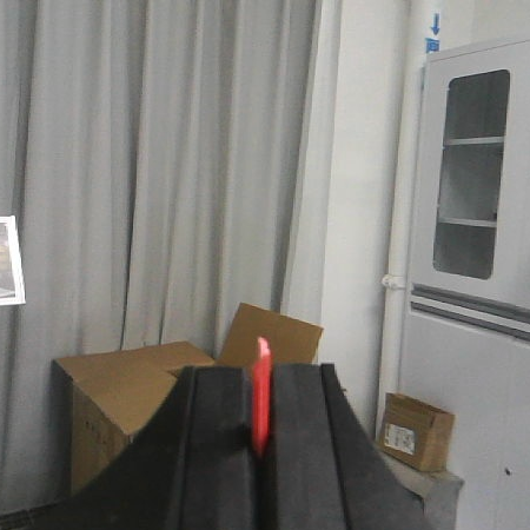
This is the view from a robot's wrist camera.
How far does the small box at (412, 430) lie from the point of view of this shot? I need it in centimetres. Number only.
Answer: 188
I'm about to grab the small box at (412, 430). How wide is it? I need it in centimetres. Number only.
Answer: 22
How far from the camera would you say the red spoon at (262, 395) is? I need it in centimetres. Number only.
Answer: 9
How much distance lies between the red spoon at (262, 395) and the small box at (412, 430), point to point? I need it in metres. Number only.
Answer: 1.94
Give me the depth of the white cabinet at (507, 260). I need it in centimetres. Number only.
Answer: 171
